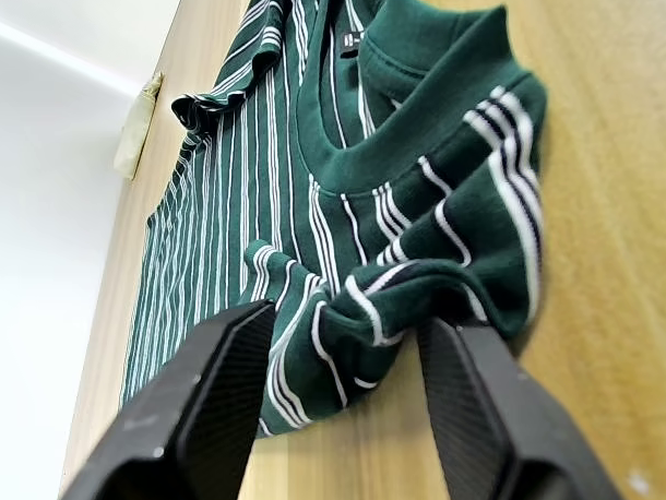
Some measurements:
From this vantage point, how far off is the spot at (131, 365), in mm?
362 mm.
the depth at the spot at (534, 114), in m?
I'd estimate 0.092 m.
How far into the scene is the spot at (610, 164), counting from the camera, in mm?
Looks like 81 mm.
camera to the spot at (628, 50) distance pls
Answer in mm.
That's 84 mm.
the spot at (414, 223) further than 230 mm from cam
no
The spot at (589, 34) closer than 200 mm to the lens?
yes
